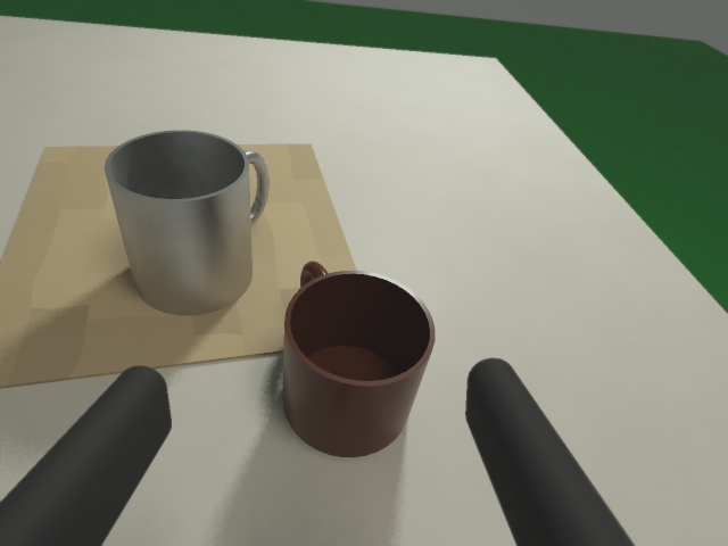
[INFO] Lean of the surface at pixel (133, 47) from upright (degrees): 90
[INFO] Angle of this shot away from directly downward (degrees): 48
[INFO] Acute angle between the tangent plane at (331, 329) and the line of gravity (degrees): 0
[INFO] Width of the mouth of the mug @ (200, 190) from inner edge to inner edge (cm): 8.4
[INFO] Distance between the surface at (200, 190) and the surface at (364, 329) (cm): 17.3
